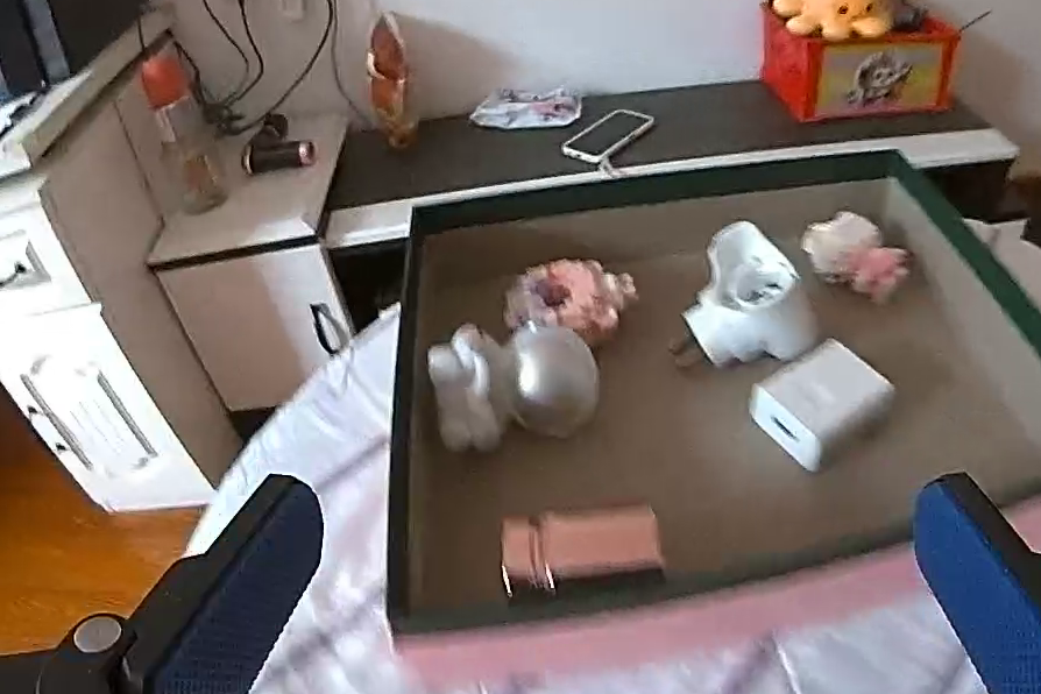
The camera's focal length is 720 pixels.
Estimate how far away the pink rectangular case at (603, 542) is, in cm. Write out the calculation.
Actual span ≈ 5.3 cm
Opposite edges: (500, 559), (659, 533)
Span in the image = √((659 - 500)² + (559 - 533)²) = 161 px
Distance = focal length × actual span / span in the image = 720 × 5.3 / 161 = 23.7 cm
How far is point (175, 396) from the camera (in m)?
0.979
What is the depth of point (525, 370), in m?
0.293
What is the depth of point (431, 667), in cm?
20.9
